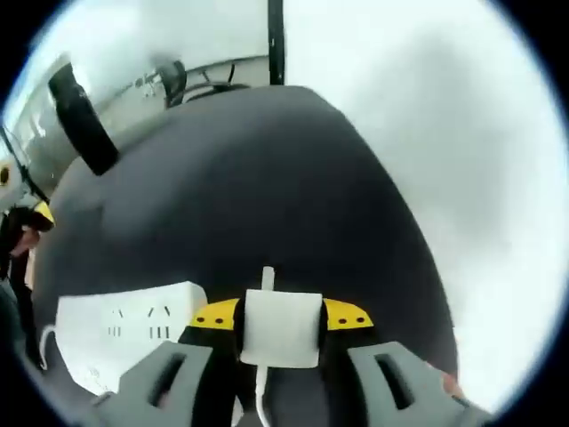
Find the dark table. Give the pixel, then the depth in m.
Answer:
(249, 196), 0.172 m

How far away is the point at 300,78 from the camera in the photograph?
13.95 inches

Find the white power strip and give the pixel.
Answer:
(124,336)

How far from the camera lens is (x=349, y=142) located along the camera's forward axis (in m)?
0.218

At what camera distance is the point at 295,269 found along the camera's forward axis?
135mm

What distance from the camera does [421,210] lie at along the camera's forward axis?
0.477ft

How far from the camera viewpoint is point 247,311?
0.300 feet

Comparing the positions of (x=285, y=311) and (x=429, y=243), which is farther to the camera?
(x=429, y=243)

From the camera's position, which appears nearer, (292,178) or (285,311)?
(285,311)

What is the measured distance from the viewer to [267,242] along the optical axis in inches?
5.81

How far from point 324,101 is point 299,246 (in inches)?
10.73

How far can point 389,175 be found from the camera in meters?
0.187

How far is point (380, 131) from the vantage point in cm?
17.7

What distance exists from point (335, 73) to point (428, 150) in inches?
7.51

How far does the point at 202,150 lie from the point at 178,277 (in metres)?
0.157

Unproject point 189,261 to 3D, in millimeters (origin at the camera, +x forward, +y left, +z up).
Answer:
(137, 77, -40)

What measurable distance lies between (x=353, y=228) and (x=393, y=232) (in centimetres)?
4.0

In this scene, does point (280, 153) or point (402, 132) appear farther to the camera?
point (280, 153)

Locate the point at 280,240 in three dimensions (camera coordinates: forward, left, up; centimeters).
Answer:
(14.8, 0.3, -2.2)
